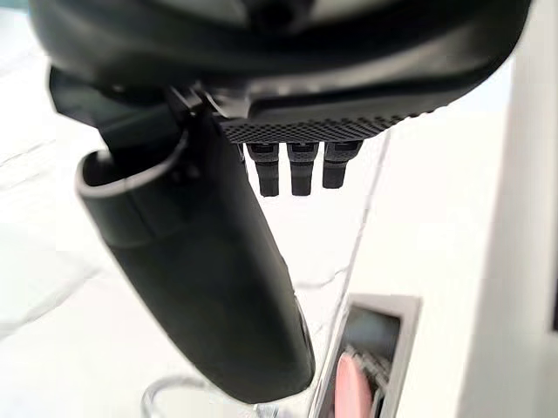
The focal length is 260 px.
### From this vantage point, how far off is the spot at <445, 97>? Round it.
6 centimetres.

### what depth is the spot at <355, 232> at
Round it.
70 centimetres.

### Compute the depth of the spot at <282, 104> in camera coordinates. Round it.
6 centimetres.

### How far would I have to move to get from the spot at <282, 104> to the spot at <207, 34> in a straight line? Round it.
2 centimetres.

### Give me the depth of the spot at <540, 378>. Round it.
14 centimetres.

